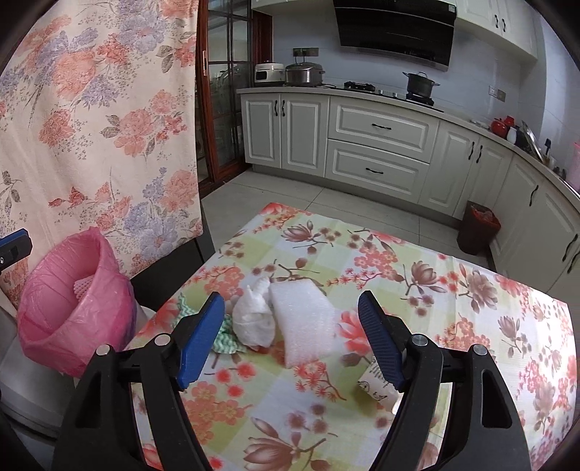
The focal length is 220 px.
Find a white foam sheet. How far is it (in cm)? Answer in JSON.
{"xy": [305, 314], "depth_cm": 20.3}
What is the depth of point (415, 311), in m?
0.257
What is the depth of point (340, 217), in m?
1.452
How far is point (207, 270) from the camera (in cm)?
31.6
